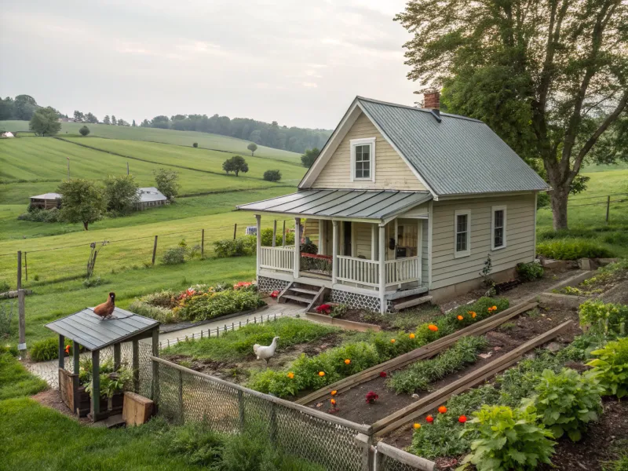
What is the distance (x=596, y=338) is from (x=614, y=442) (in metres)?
3.68

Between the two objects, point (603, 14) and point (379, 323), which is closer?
point (379, 323)

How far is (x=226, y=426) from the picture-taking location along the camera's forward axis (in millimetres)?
6902

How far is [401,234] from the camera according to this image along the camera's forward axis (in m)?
16.9

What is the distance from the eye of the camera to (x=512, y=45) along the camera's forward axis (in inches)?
1025

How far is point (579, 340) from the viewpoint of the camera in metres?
9.27

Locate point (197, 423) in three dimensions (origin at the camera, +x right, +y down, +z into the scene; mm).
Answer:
(-1683, 2715, 7297)

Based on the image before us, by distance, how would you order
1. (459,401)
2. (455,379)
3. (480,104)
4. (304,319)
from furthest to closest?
(480,104)
(304,319)
(455,379)
(459,401)

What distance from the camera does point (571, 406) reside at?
5.65 m

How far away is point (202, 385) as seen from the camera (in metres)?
7.26

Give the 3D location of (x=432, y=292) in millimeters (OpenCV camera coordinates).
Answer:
(3758, 1799, 15969)

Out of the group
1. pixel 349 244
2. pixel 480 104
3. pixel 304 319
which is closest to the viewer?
pixel 304 319

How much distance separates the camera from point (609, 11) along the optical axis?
81.4ft

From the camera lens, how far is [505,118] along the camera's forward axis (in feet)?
82.8

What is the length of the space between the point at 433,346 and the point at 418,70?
2323 cm

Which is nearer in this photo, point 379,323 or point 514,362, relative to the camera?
point 514,362

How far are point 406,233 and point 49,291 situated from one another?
13.9 metres

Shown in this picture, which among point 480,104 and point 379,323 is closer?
point 379,323

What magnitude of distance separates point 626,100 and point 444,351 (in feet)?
68.9

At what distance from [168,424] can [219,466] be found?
1862mm

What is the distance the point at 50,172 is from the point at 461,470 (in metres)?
73.6

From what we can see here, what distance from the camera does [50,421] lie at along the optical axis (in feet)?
26.6

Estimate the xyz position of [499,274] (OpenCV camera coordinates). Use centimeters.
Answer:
(706, 148, 1920)
